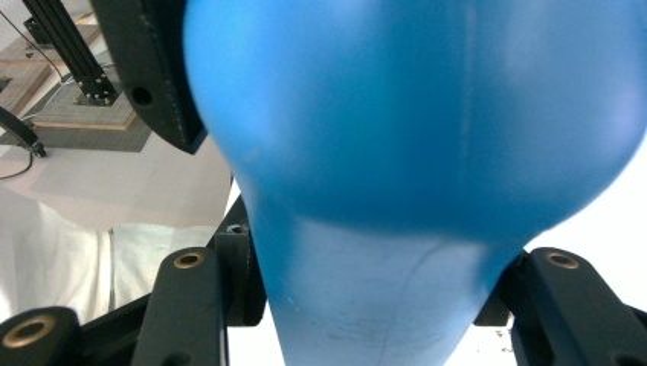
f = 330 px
Query: Work out how far point (90,92) is from the camera's viewpoint. Reply in plain English.
Result: Along the camera's viewing axis, point (90,92) is 141.6 cm out.
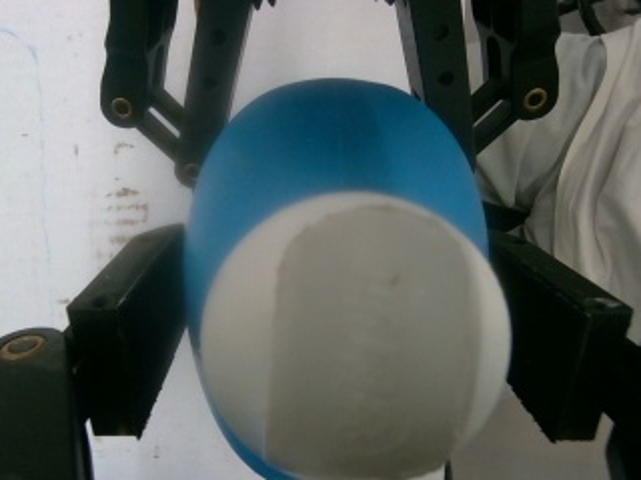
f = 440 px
Query: Work out how far point (523,309) is from the camera's viewpoint. Reply in plain English.
Result: Along the camera's viewing axis, point (523,309) is 10.4 cm out.
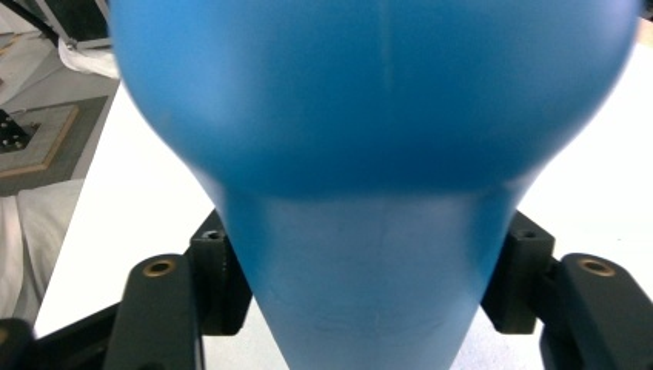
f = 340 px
Query: Work out how far point (556,235) is from the camera's viewpoint. Reply in plain English.
Result: Along the camera's viewing axis, point (556,235) is 18.8 cm out.
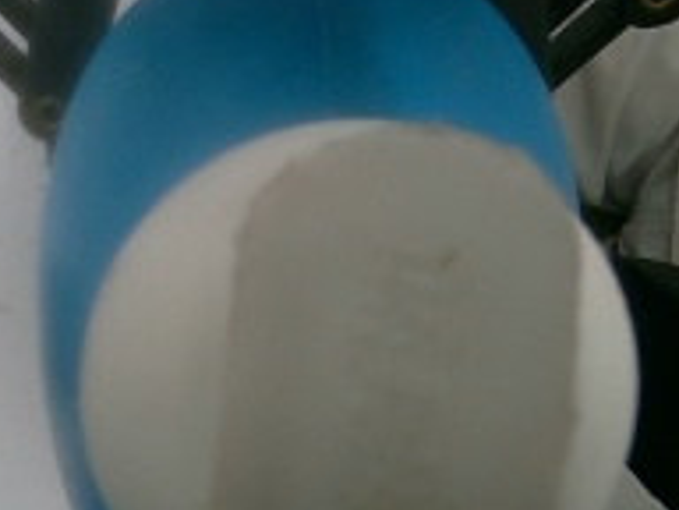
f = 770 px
Query: Work out how far point (638,65) is from the camera's viewpoint. Reply in plain English.
Result: Along the camera's viewing axis, point (638,65) is 47.0 cm out.
